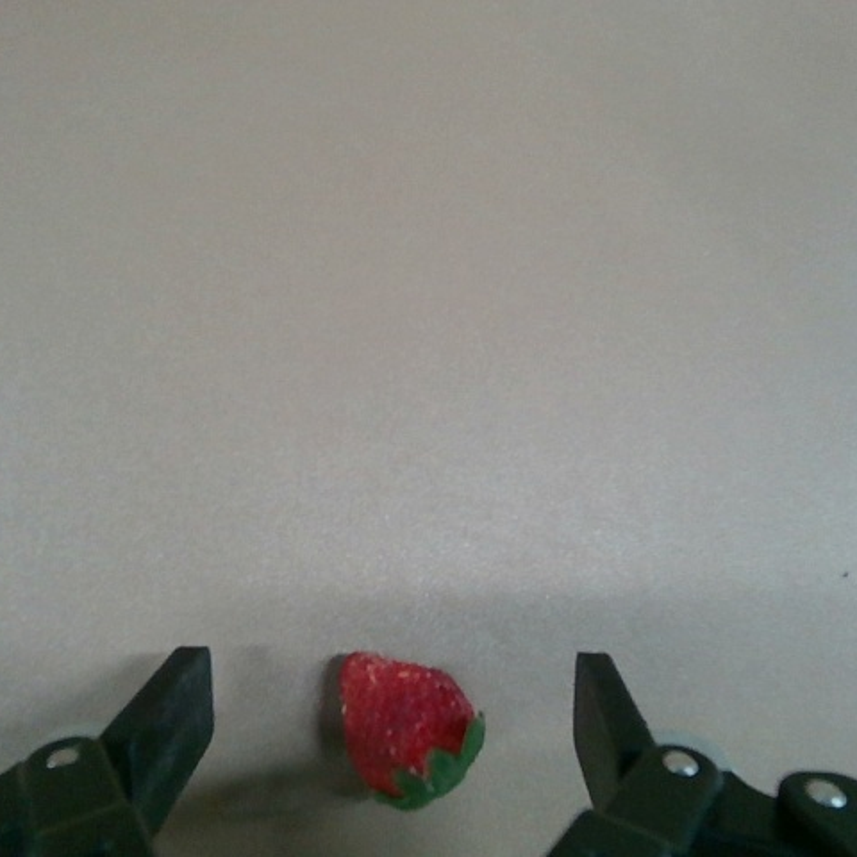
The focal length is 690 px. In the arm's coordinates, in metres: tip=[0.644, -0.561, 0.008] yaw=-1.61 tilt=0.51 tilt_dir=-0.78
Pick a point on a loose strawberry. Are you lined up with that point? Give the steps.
Loose strawberry: at (407, 729)
Going straight down, the gripper lands at: (394, 697)
Offset right in the image ≈ 0.000 m
Offset up in the image ≈ -0.006 m
Image right, in the arm's axes = (cos(yaw), sin(yaw)) = (cos(-1.61), sin(-1.61)) = (-0.039, -0.999)
Image up, in the arm's axes = (-sin(yaw), cos(yaw)) = (0.999, -0.039)
Move = offset right * image right + offset up * image up = 0.000 * (-0.039, -0.999) + (-0.006) * (0.999, -0.039) = (-0.006, 0.000) m
New position = tip + move = (0.644, -0.561) + (-0.006, 0.000) = (0.638, -0.561) m
Distance to move = sqrt((-0.006)^2 + 0.000^2) = 0.006 m
Lined up (within 0.02 m)? 0.006 < 0.02, so yes
